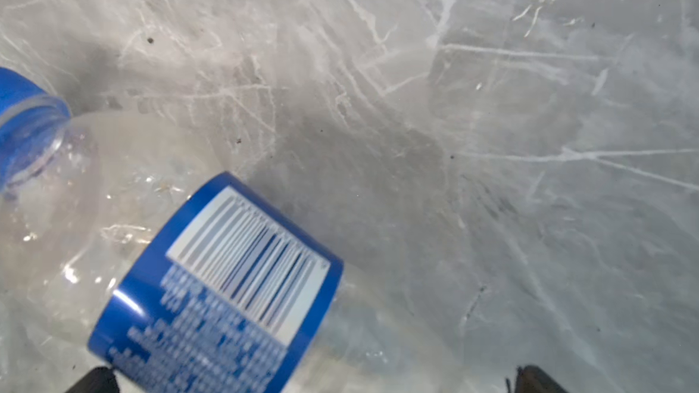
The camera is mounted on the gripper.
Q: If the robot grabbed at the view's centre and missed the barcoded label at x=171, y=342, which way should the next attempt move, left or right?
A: left
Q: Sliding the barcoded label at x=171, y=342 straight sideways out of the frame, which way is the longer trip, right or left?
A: right
